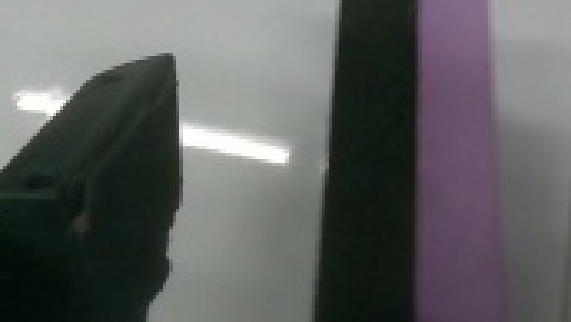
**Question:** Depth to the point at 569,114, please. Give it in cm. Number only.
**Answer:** 17.2

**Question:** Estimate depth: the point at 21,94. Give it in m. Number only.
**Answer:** 0.199

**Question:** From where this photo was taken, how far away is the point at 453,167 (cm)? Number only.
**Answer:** 11.5

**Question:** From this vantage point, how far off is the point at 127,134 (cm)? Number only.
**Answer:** 8.3

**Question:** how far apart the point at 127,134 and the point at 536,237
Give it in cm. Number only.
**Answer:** 11.0

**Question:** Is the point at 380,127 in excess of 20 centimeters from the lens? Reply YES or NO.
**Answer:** NO.

